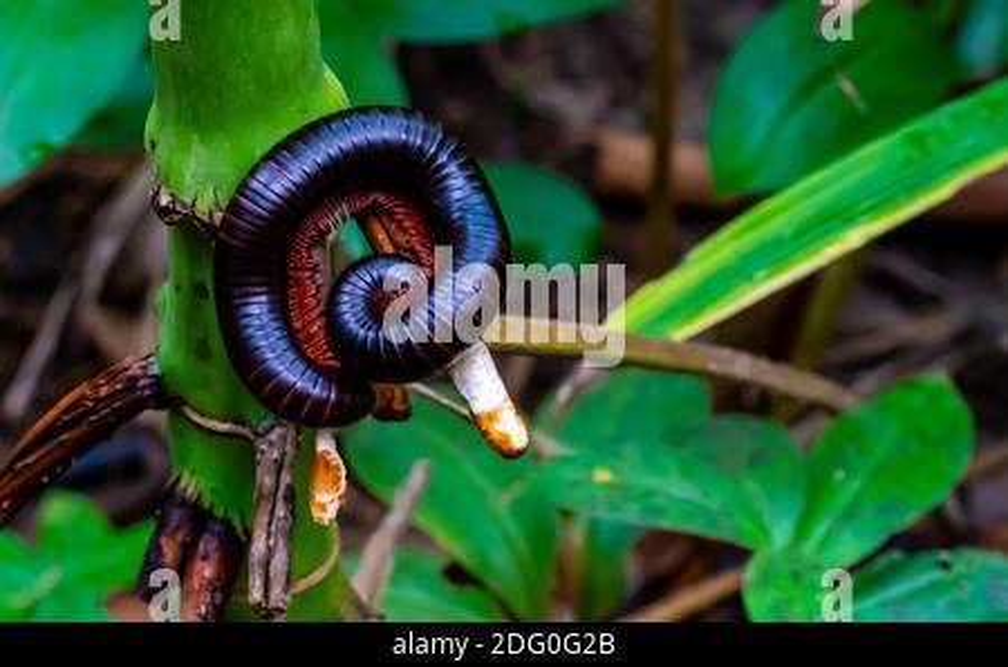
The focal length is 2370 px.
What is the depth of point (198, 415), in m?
0.406
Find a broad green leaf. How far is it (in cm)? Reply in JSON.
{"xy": [691, 482], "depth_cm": 51.0}
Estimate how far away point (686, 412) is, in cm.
57.8
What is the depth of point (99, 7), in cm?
51.9
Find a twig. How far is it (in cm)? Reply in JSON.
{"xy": [668, 357], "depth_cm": 45.7}
